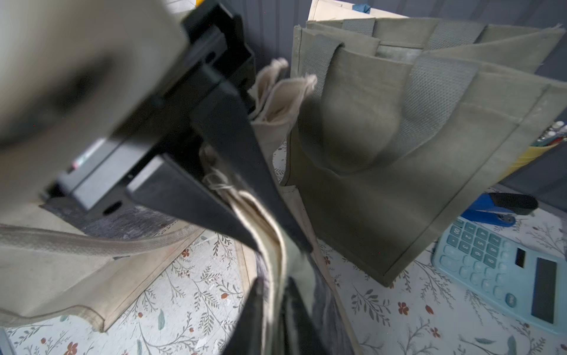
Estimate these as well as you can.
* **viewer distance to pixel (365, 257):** 33.0 centimetres.
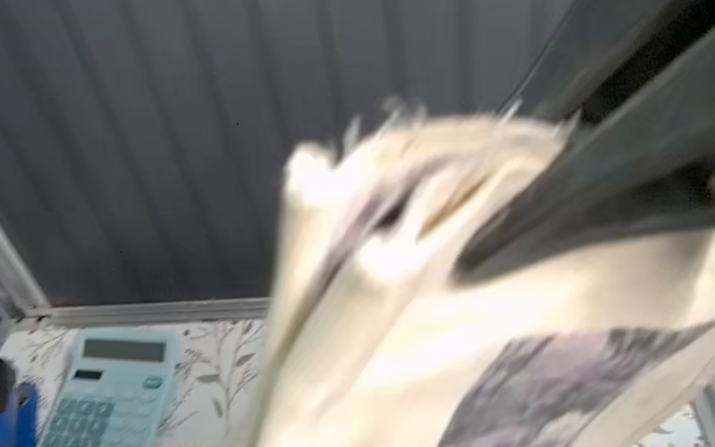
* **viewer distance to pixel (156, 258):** 69.4 centimetres.
